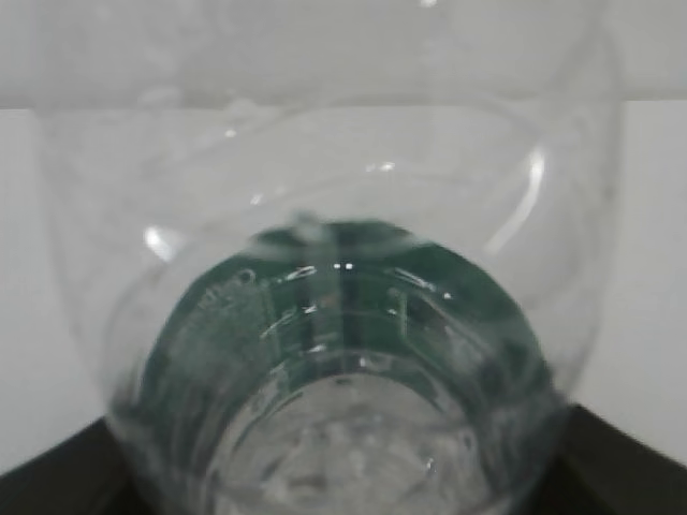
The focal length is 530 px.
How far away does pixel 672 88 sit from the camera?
381mm

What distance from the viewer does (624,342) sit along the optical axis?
19.7 cm

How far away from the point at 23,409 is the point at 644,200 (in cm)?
28.7

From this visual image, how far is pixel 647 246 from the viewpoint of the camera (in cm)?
24.1

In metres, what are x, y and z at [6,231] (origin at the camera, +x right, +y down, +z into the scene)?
(-0.170, -0.003, 0.266)

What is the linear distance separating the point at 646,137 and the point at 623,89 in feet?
0.232

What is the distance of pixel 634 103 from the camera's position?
0.359 m

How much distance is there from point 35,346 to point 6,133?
0.692 ft

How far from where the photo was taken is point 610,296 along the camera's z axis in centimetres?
21.7

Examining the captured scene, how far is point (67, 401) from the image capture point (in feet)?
0.608

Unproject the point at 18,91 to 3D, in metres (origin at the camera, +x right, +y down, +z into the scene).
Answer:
(-0.246, -0.110, 0.399)

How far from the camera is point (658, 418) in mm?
172

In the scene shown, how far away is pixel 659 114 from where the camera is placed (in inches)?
13.56

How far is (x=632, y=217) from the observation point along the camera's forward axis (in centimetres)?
25.8

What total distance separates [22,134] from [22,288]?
0.538ft

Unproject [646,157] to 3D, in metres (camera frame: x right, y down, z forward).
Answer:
(0.171, -0.046, 0.302)
